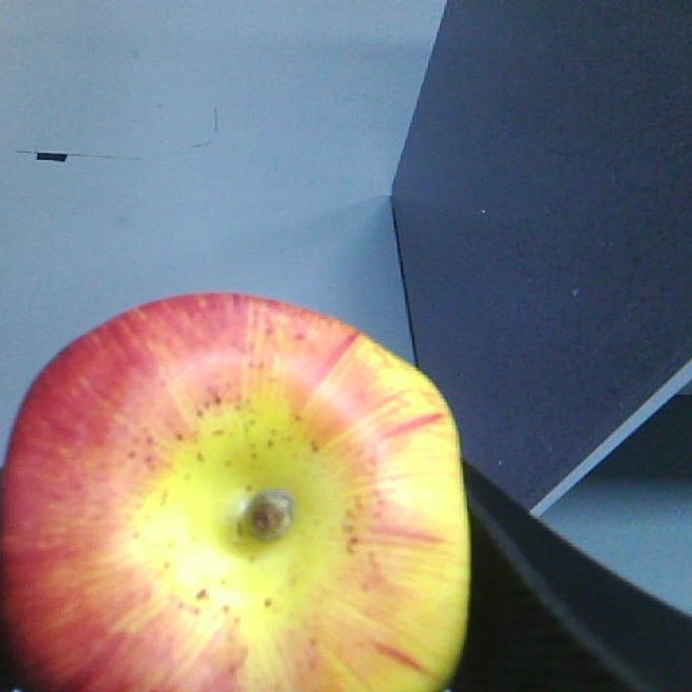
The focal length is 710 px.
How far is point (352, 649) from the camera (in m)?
0.09
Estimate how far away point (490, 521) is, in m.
0.10
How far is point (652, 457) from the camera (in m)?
1.17
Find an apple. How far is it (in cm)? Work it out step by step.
Location: (234, 500)
Edges: (2, 492), (463, 492)
Apparent size = 463 - 2 = 461 px
True size ≈ 6.5 cm
Distance = focal length * true size / apparent size = 710 * 6.5 / 461 = 10.0 cm
